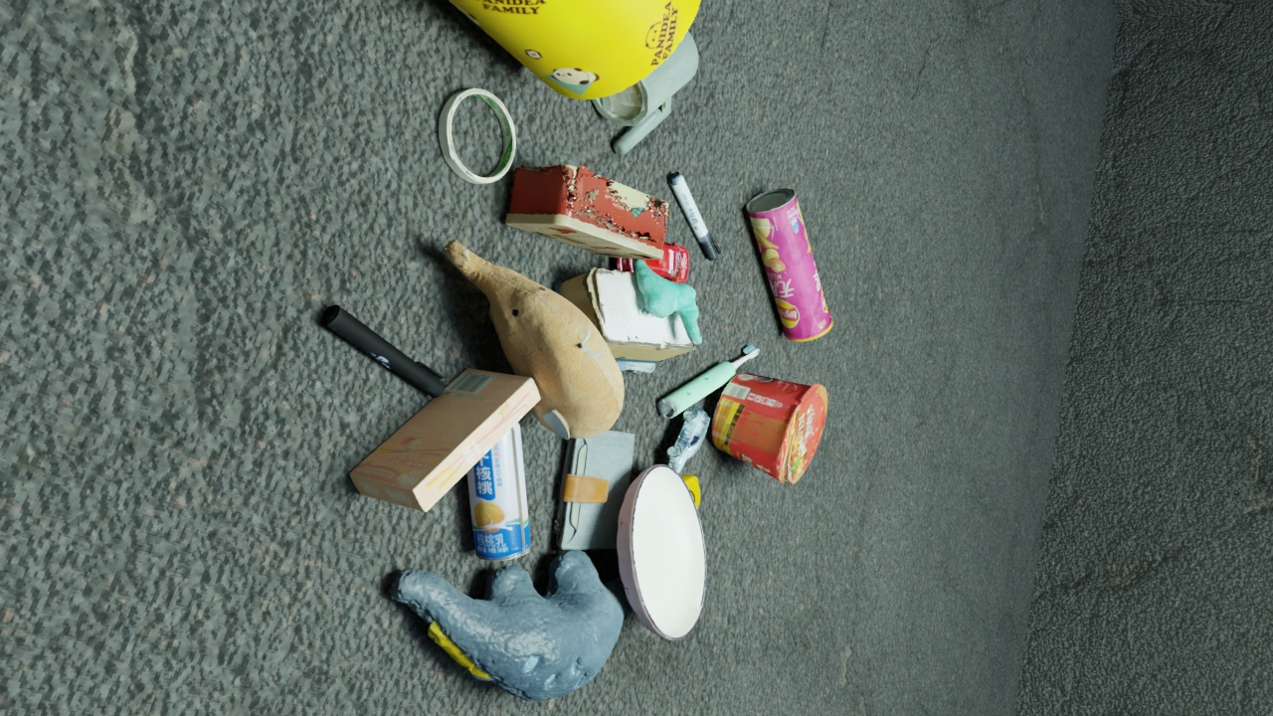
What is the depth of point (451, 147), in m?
0.841
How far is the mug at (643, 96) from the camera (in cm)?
99.5
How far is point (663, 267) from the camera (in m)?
1.028
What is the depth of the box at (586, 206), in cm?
92.2
